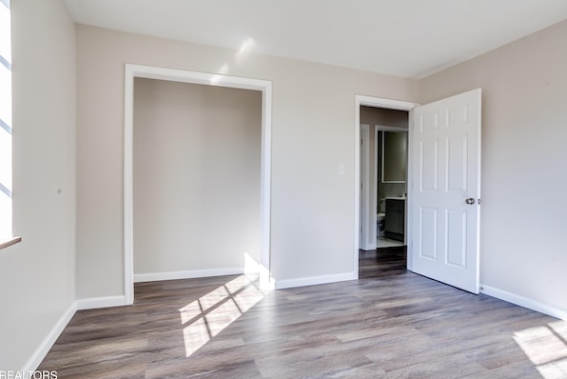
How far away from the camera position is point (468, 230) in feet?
10.6

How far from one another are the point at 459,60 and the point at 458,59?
38 millimetres

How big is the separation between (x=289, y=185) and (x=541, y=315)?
2469 millimetres

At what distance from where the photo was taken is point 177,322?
7.94 feet

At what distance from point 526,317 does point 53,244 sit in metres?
3.71

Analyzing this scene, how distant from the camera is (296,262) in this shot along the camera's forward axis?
335 centimetres

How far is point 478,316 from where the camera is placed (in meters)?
2.63

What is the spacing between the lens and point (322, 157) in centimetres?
345

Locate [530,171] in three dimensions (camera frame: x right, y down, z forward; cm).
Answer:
(220, -16, 281)

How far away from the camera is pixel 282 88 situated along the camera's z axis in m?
3.26

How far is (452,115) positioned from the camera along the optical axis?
3.40m

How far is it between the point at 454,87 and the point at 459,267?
6.51ft

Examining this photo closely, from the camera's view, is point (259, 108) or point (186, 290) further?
point (259, 108)

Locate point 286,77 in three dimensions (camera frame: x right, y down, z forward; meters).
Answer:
(0.03, -1.19, 3.29)

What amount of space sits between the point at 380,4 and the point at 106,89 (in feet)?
7.71

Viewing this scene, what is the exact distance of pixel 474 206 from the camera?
3160 mm

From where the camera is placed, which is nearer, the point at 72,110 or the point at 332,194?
the point at 72,110

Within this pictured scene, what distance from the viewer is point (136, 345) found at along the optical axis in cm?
206

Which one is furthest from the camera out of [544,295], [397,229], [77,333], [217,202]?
[397,229]

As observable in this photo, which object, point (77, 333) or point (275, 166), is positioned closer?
point (77, 333)

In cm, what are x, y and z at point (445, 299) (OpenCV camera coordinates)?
(156, 106, 302)

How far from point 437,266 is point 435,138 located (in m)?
1.47

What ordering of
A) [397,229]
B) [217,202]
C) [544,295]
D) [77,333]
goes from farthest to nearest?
[397,229]
[217,202]
[544,295]
[77,333]
